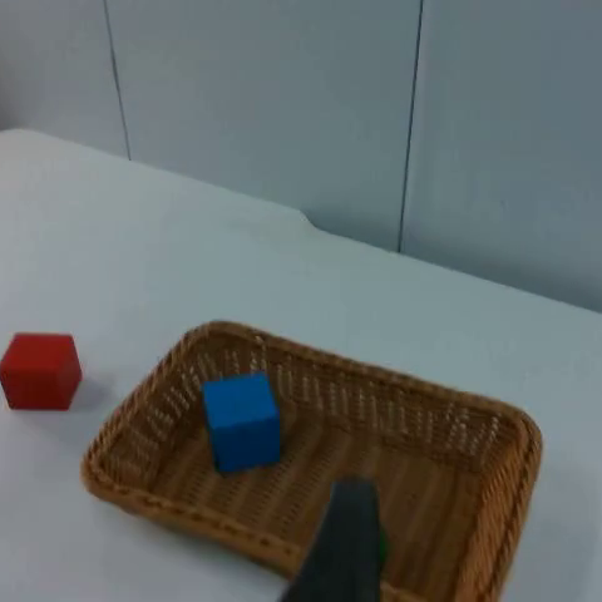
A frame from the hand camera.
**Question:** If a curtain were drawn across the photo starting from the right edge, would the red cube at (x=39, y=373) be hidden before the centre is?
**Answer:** No

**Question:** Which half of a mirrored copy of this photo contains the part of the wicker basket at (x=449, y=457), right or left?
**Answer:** Left

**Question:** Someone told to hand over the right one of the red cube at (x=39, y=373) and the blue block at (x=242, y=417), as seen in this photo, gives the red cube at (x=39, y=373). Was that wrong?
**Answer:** Yes

